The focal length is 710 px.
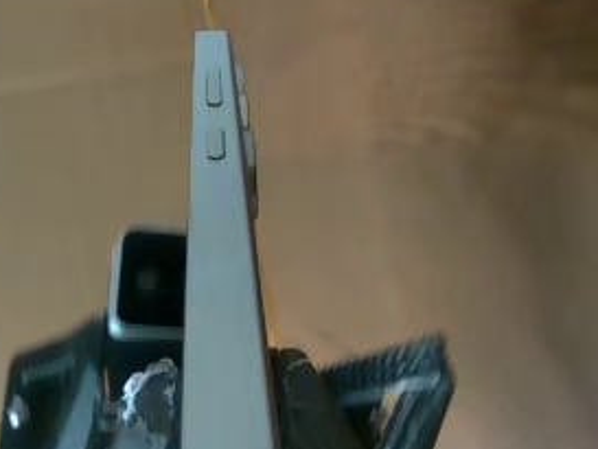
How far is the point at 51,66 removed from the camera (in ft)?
2.56

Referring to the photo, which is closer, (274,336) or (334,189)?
(334,189)

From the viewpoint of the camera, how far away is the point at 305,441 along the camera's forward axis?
0.253ft

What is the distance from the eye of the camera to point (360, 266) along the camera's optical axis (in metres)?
0.60

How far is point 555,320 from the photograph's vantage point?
15.18 inches

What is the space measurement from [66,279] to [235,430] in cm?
78.7

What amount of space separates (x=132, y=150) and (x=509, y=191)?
53.2cm

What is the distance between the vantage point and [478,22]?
1.241 ft

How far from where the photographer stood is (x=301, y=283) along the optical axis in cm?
76.0

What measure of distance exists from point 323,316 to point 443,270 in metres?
0.26

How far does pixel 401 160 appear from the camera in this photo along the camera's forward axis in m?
0.49

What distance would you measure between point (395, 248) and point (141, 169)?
396 millimetres

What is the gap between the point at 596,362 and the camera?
36.6 cm

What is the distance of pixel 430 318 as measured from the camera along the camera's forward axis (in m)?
0.51

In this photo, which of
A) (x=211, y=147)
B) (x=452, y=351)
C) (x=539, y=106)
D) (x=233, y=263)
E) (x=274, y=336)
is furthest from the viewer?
(x=274, y=336)

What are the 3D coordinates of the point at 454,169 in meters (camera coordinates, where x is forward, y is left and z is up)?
(0.438, -0.091, 0.034)

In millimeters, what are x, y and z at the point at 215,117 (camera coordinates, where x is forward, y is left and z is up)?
(122, 15, 19)

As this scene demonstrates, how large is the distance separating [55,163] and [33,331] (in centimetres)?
19.7

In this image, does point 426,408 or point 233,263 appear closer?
point 233,263

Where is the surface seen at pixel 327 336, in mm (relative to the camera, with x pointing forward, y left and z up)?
(725, -25, -109)

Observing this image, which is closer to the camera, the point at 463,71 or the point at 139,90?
the point at 463,71

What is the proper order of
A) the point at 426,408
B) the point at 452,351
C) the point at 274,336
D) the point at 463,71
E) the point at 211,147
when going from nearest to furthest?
the point at 211,147, the point at 426,408, the point at 463,71, the point at 452,351, the point at 274,336

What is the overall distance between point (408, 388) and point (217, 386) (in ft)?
0.47
